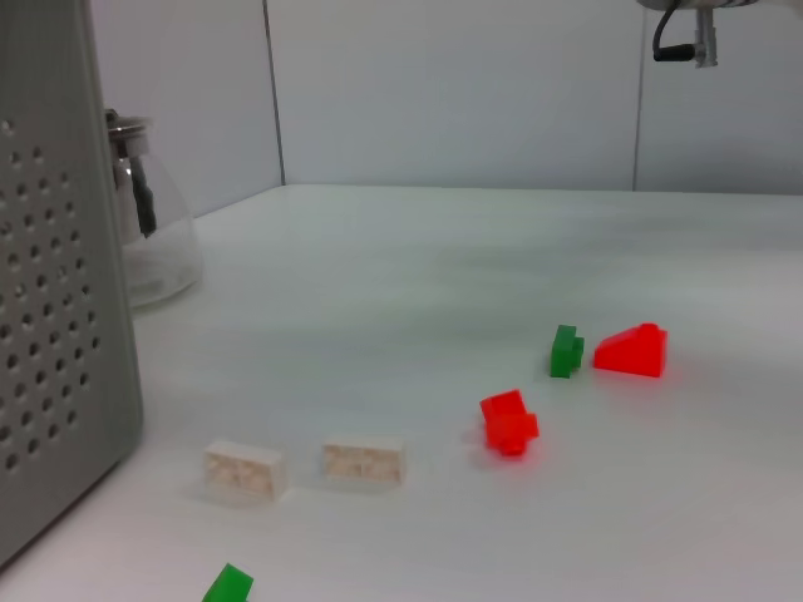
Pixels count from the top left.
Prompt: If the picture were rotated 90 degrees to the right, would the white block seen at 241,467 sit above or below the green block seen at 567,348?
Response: above

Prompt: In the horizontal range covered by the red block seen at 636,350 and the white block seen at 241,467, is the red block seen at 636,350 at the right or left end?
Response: right

